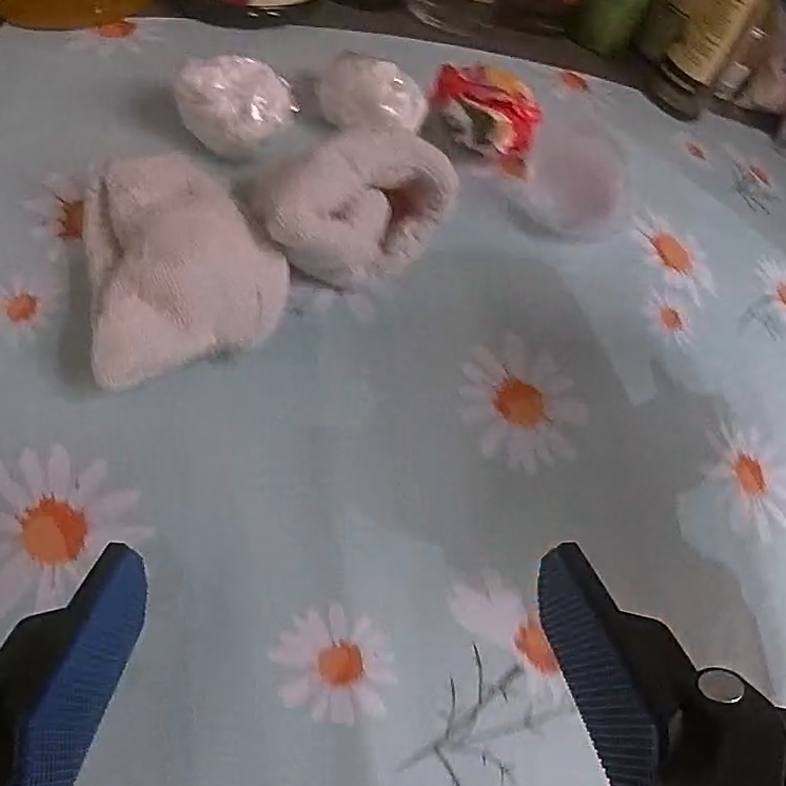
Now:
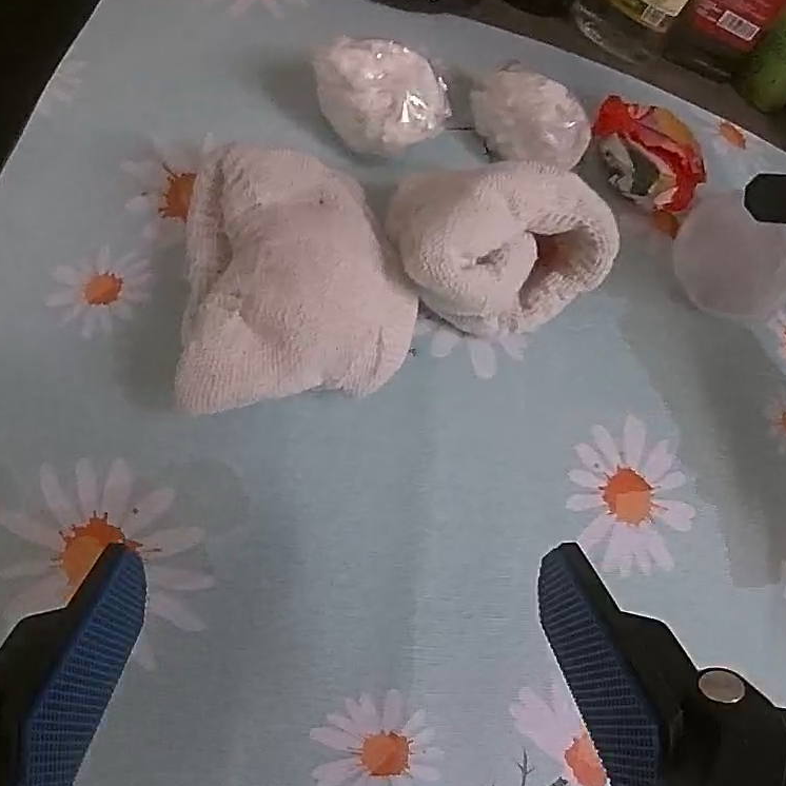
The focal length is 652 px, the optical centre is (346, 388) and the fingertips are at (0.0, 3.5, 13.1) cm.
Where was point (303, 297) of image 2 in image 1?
[187, 272]
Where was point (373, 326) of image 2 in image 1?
[252, 285]
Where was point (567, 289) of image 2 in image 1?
[421, 230]
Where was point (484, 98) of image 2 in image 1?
[327, 90]
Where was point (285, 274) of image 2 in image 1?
[169, 256]
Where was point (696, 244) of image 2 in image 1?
[546, 179]
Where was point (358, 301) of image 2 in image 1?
[236, 268]
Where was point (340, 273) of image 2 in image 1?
[216, 248]
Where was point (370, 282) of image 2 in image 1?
[244, 252]
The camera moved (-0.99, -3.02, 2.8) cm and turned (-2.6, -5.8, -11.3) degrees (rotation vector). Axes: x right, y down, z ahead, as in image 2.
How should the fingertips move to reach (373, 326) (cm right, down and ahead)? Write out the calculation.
In image 1: (252, 285)
Lens distortion: small
With the camera's turn undone = (252, 285) rotated by (2.6, 5.8, 11.3) degrees = (343, 246)
Shift in y = 246 - 326 = -80 px
Pixels from centre = 246 - 388 = -142 px
Depth = (focal length × move down - pixels from centre × move ahead) / shift = (652 × (-3.02) - (-142) × 2.8) / (-80) = (-1969.04 - (-397.6)) / (-80) = -1571.44 / (-80) = 19.6 cm
Right of the camera = (x - centre x) × depth / focal length = (373 - 346) × 19.6 / 652 = 0.8 cm
Down from the camera = (y - centre y) × depth / focal length = (326 - 388) × 19.6 / 652 = -1.9 cm
Offset = (right, down, depth) - fingertips = (0.8, -1.9, 19.6) - (0.0, 3.5, 13.1) = (0.8, -5.4, 6.5) cm
Between the fingers? no
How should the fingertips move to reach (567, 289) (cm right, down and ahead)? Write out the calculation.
In image 1: (421, 230)
Lens distortion: small
With the camera's turn undone = (421, 230) rotated by (2.6, 5.8, 11.3) degrees = (523, 220)
Shift in y = 220 - 289 = -69 px
Pixels from centre = 220 - 388 = -168 px
Depth = (focal length × move down - pixels from centre × move ahead) / shift = (652 × (-3.02) - (-168) × 2.8) / (-69) = (-1969.04 - (-470.4)) / (-69) = -1498.64 / (-69) = 21.7 cm
Right of the camera ≈ 7.7 cm
Down from the camera ≈ -3.5 cm
Offset = (right, down, depth) - fingertips = (7.7, -3.5, 21.7) - (0.0, 3.5, 13.1) = (7.7, -7.0, 8.6) cm
Between the fingers? no
